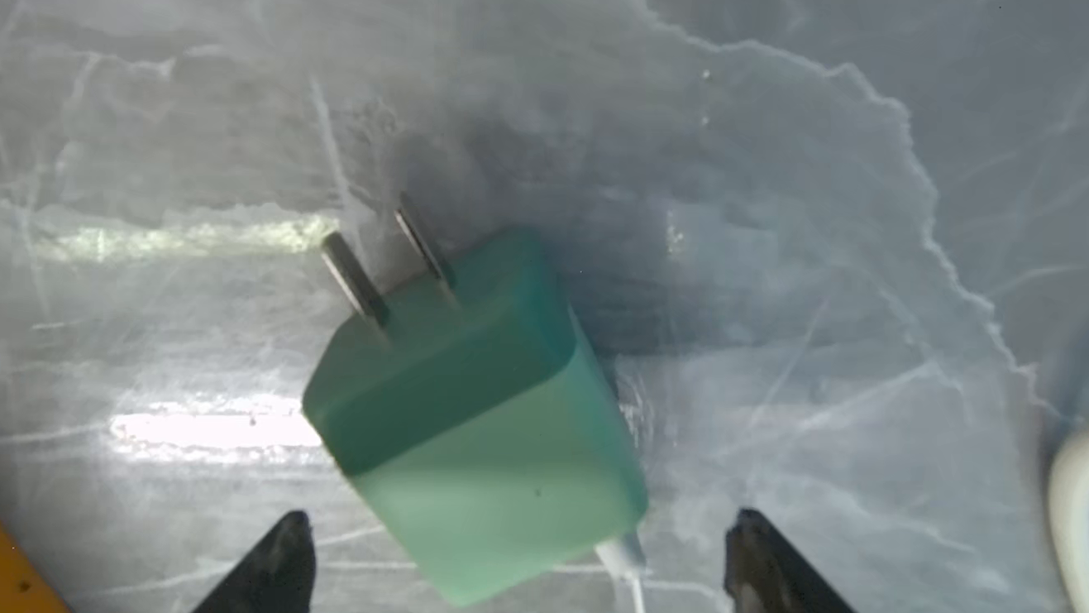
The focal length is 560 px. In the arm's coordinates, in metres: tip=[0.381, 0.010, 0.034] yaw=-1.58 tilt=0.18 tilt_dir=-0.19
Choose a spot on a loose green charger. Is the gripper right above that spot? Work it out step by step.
Loose green charger: pixel (475, 420)
Going straight down, the gripper lands at: (525, 542)
Error right in the picture ≈ -0.008 m
Error up in the picture ≈ 0.025 m
Picture right, in the arm's axes = (cos(yaw), sin(yaw)) = (cos(-1.58), sin(-1.58)) = (-0.009, -1.000)
Picture up, in the arm's axes = (-sin(yaw), cos(yaw)) = (1.000, -0.009)
Move = error right × picture right + error up × picture up = -0.008 × (-0.009, -1.000) + 0.025 × (1.000, -0.009) = (0.025, 0.008) m
Target = tip + move = (0.381, 0.010) + (0.025, 0.008) = (0.406, 0.018) m
Distance to move = √(0.025² + 0.008²) = 0.026 m
Lined up (within 0.02 m)? 0.026 ≥ 0.02, so no
